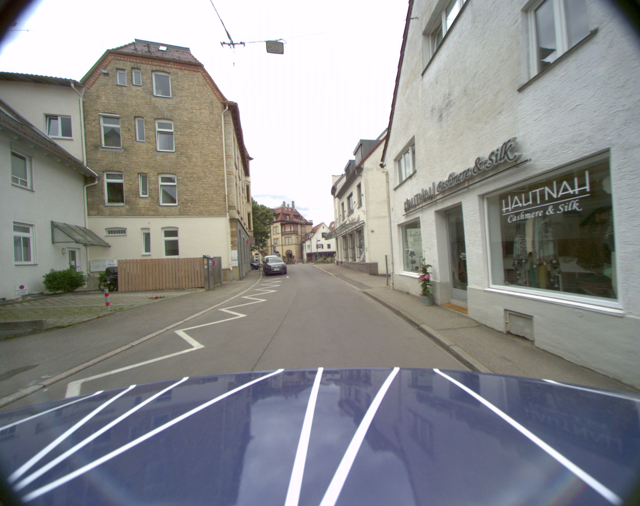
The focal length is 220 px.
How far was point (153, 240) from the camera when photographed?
13.7 m

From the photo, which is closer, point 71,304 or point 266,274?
point 71,304

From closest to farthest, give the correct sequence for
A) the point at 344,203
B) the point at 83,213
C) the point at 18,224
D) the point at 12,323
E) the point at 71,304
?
the point at 12,323
the point at 71,304
the point at 18,224
the point at 83,213
the point at 344,203

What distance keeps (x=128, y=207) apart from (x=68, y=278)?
514 centimetres

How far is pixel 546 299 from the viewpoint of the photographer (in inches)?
188

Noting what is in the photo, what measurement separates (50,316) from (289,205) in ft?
216

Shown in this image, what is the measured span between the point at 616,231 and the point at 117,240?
18483mm

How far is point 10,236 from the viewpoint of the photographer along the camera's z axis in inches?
346

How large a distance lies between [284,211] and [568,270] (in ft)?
203

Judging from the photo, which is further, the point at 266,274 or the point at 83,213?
the point at 266,274

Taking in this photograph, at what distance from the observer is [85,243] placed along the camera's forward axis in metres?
11.4

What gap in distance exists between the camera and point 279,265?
18860 mm

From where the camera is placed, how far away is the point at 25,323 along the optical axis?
5947 millimetres

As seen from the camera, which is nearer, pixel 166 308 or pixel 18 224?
pixel 166 308

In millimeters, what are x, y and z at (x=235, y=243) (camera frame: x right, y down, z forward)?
(-5671, -769, 14869)

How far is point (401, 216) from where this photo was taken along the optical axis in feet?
23.9

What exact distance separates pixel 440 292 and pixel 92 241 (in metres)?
16.8

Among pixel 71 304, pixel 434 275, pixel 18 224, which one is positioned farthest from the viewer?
pixel 18 224

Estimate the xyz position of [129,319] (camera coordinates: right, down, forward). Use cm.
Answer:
(-548, 181, 642)

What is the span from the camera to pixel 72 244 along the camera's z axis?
426 inches

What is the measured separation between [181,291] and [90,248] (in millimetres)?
6973

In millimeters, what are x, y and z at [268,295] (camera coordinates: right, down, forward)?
(-2361, 1748, 9955)

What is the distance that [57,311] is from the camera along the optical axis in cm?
734
